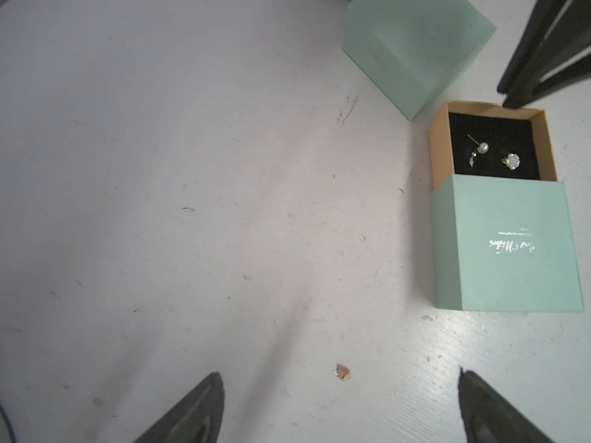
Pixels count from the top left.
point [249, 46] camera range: 0.23 metres.
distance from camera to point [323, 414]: 0.17 metres.
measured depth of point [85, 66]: 0.22 metres.
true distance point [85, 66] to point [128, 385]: 0.23 metres.
